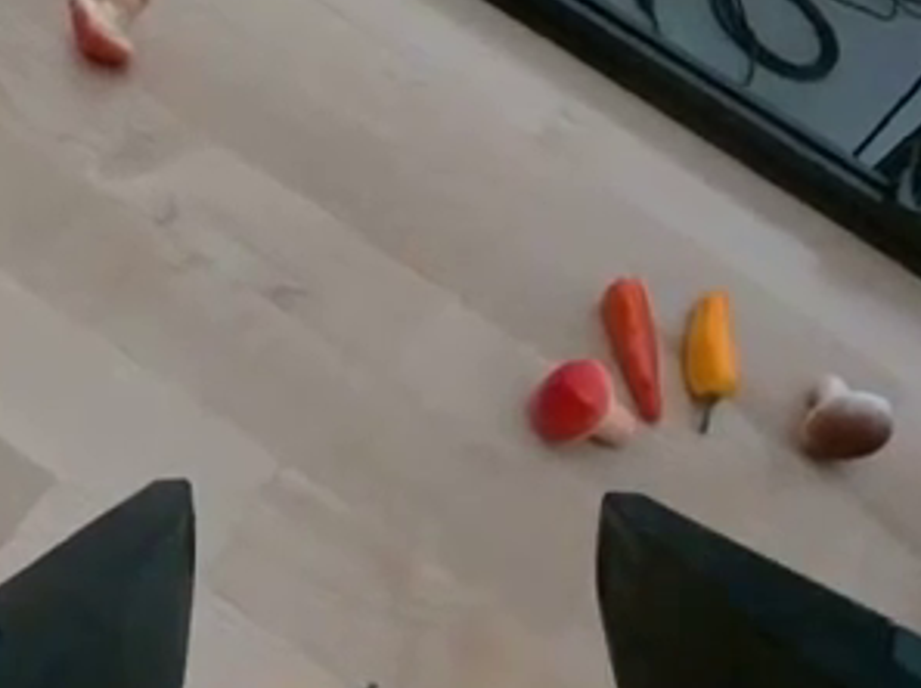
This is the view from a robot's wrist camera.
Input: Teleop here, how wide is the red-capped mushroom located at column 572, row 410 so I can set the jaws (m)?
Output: approximately 0.028 m
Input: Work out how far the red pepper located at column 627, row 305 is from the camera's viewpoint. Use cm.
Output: approximately 36.7 cm
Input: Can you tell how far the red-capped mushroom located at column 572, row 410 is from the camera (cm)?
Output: approximately 32.9 cm
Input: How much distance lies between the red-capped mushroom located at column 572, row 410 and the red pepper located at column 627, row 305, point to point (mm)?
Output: approximately 61 mm
